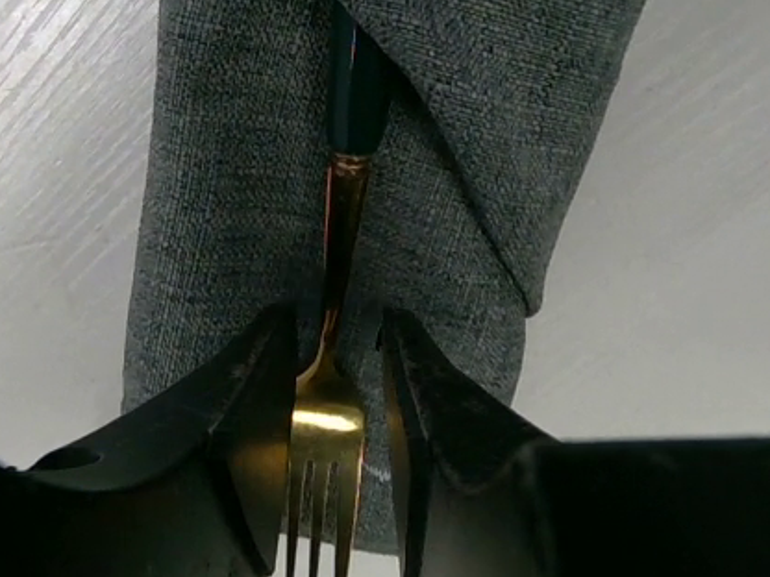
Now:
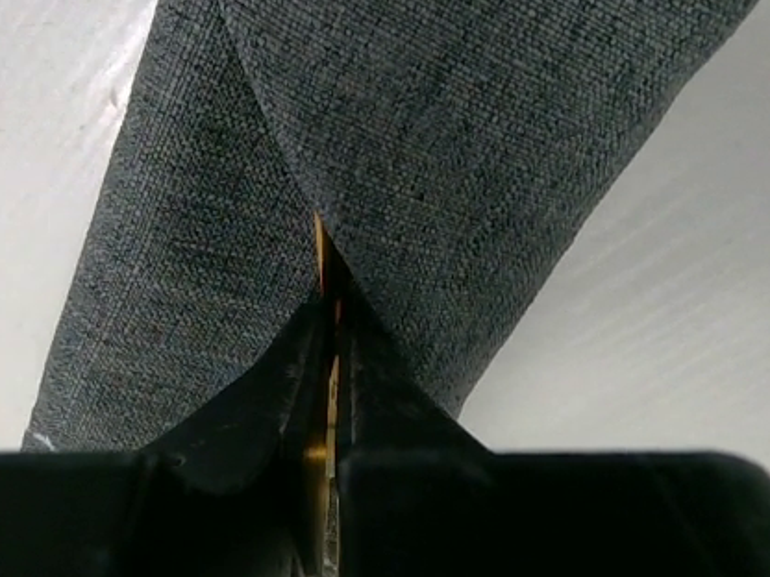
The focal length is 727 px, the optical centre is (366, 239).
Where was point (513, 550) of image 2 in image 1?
on the gripper
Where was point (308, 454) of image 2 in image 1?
on the gripper
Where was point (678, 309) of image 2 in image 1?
hidden
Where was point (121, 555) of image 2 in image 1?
on the gripper
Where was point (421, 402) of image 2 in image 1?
on the gripper
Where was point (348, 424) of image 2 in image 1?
on the gripper
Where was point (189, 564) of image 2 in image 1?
on the gripper
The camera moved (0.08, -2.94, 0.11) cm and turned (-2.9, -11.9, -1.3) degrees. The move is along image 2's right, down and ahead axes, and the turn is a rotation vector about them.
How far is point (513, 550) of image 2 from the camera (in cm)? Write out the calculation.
Same point in image 1: it moves with the camera, so can't triangulate
Estimated depth: about 3.1 cm
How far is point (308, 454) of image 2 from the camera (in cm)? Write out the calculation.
Same point in image 1: it moves with the camera, so can't triangulate
Estimated depth: about 7.9 cm
